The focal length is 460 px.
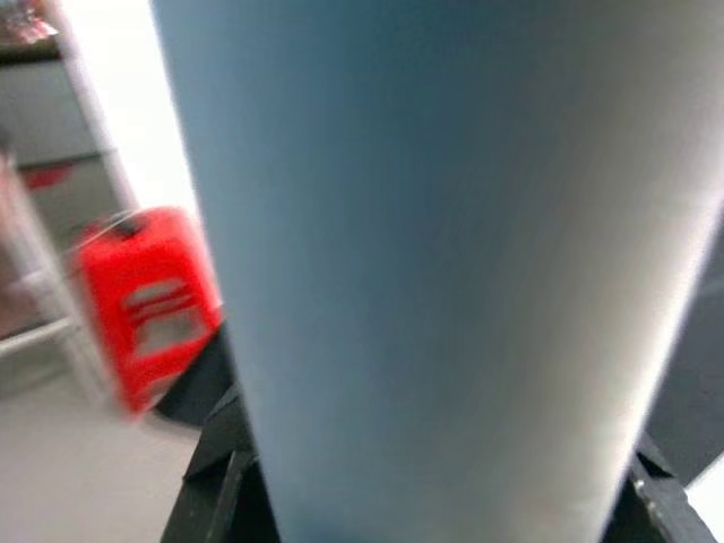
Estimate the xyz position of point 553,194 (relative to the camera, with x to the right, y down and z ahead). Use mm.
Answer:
(20, -8, 49)

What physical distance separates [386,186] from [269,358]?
0.028 m

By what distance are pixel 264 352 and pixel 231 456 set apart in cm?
2.2

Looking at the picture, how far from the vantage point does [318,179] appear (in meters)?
0.052

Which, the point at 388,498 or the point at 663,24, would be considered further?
the point at 388,498

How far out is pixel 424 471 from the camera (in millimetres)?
63

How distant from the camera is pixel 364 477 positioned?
64 millimetres

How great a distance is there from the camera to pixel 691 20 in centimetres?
4.5

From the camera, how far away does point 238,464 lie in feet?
0.230

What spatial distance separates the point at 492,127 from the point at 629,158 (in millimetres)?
15

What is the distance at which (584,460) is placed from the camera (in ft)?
0.197

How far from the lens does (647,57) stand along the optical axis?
4.6cm

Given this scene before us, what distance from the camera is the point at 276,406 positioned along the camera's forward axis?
65mm

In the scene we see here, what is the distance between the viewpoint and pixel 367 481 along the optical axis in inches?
2.52

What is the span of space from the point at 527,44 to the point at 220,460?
72 mm

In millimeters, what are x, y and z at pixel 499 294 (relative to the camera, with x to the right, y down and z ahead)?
(15, 3, 50)

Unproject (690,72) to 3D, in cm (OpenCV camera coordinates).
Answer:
(3.4, -2.0, 4.7)

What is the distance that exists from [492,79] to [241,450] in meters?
0.063

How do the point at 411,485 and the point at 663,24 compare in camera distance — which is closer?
the point at 663,24
